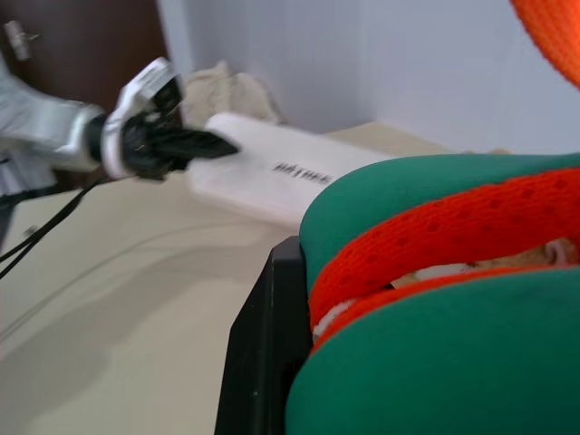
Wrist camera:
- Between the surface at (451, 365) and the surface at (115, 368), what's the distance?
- Approx. 34.5 centimeters.
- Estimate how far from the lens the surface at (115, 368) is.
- Approx. 32.2 centimeters.
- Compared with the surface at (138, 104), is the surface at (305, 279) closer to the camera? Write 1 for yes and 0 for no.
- 1
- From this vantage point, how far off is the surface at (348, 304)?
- Approx. 6.1 centimeters.
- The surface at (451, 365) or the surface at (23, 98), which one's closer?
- The surface at (451, 365).
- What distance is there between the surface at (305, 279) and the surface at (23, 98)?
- Approx. 36.2 centimeters.
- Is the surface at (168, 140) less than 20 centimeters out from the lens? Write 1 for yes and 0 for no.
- 0
